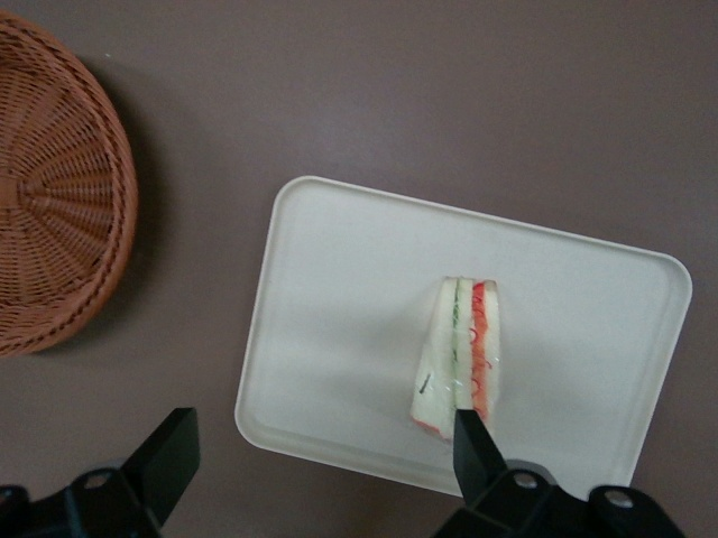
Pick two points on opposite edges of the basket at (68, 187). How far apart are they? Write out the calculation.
True size ≈ 23.3 cm
Opposite edges: (68, 52), (68, 336)
Size in pixels = 336 - 52 = 284 px
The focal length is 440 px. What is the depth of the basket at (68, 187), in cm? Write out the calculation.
Distance from the camera = focal length · true size / size in pixels = 440 · 23.3 / 284 = 36.1 cm
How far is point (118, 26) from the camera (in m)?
0.39
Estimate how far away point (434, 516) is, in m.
0.43
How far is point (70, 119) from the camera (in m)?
0.39
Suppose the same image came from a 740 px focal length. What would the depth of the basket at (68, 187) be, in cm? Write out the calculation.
Distance from the camera = focal length · true size / size in pixels = 740 · 23.3 / 284 = 60.7 cm
